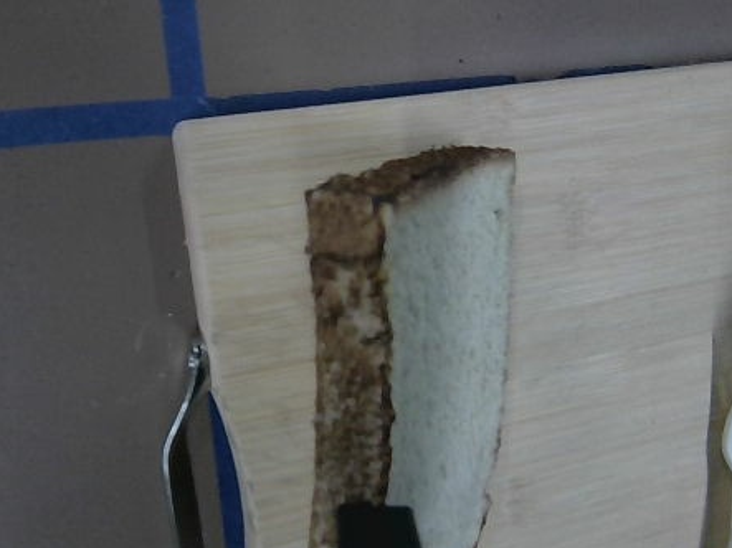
i need the depth for the spot at 202,429
Answer in centimeters. Number only.
=> 23.6
Is it the case that the pale rectangular wooden cutting board at 610,213 lies farther from the camera than the spot at 372,497? Reply YES or NO.
=> YES.
In this picture, how far from the camera is the spot at 721,291, in centimeters? Number only.
=> 28.0
The spot at 511,63 is it farther from camera than the spot at 356,448? Reply YES or NO.
=> YES.
Camera distance of the spot at 283,182, in centimeters? Number only.
=> 21.6
Distance of the spot at 427,349 from the lens, in centimeters? Number only.
=> 17.4
